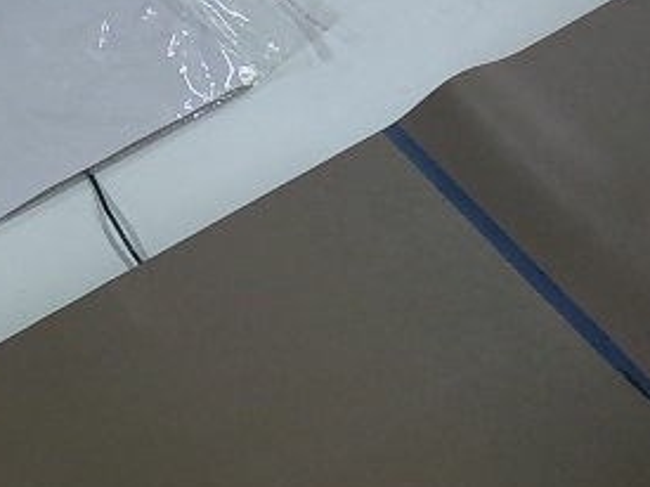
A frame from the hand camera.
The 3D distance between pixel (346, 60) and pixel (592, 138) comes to 9.6 inches.
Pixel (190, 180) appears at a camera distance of 31.0 inches.
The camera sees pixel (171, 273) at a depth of 24.3 inches.
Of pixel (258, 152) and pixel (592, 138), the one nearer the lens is pixel (592, 138).
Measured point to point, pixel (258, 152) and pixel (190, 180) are 2.1 inches apart.
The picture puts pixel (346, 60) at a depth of 33.6 inches.
